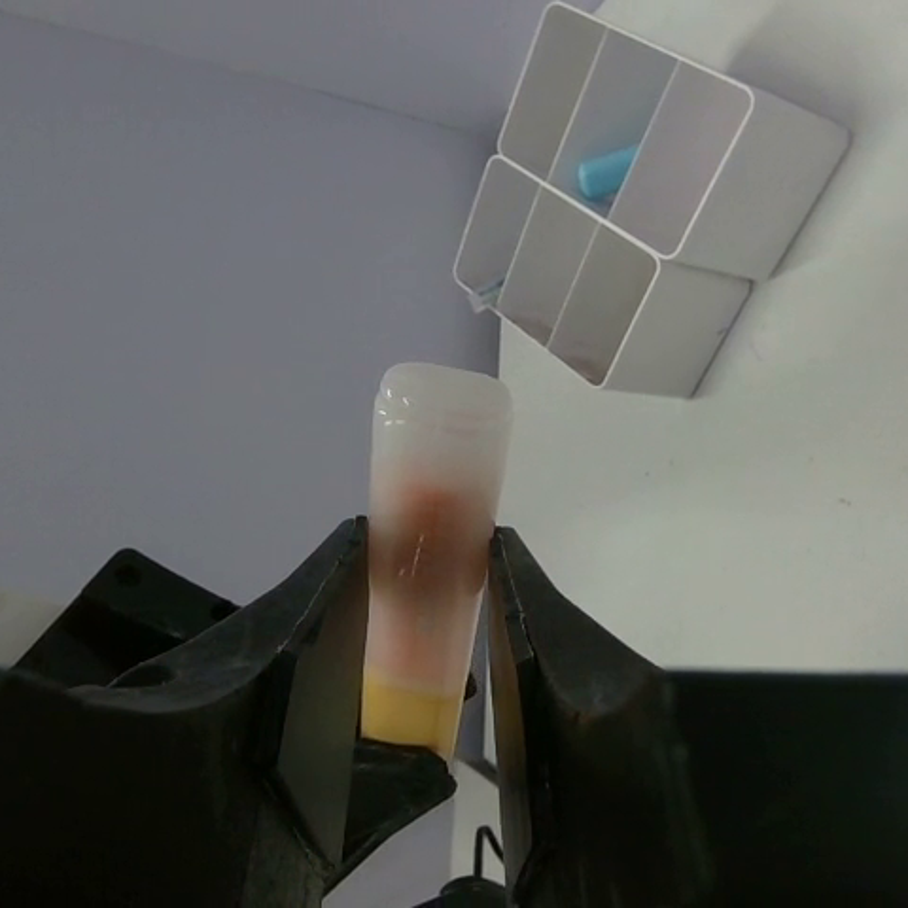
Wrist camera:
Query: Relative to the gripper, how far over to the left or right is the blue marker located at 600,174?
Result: 9.0 cm to the right, more or less.
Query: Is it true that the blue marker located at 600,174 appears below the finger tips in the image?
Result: No.
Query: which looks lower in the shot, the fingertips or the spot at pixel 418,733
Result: The spot at pixel 418,733 is lower in the shot.
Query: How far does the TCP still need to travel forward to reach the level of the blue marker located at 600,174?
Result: 33.8 cm ahead.
